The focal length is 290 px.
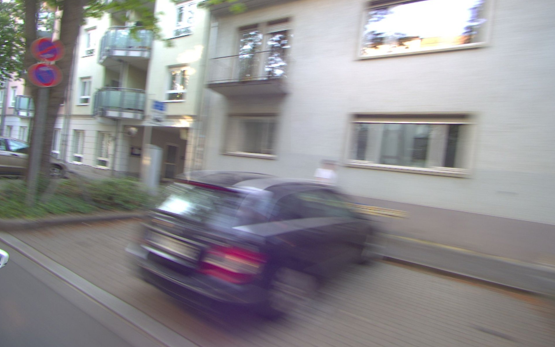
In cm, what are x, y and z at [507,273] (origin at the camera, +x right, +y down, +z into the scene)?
(431, 180, 533)

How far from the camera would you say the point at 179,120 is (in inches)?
494

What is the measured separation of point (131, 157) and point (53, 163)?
33.1 feet

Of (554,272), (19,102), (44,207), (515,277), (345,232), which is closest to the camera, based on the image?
(345,232)

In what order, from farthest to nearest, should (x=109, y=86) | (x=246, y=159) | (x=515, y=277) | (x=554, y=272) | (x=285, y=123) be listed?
(x=109, y=86)
(x=246, y=159)
(x=285, y=123)
(x=554, y=272)
(x=515, y=277)

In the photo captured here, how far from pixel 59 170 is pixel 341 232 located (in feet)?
44.0

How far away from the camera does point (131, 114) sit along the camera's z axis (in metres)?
13.8

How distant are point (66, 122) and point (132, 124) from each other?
7.02 meters

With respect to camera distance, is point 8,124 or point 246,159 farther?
point 8,124

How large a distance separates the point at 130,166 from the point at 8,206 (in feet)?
35.2

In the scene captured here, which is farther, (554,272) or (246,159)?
(246,159)

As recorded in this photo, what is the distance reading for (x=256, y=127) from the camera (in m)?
14.3

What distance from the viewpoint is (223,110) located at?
37.1ft

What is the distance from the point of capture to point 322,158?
901cm

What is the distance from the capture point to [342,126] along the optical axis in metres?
8.74

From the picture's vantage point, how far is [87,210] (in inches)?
237

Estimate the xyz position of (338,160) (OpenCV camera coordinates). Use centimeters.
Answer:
(187, -39, 873)

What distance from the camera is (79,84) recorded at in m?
17.7

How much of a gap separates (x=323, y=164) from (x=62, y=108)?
6.68m

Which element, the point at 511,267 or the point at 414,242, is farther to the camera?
the point at 414,242

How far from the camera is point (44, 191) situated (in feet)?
19.2

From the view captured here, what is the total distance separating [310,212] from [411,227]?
494 centimetres

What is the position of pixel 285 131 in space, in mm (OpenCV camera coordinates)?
(255, -1383, 9789)
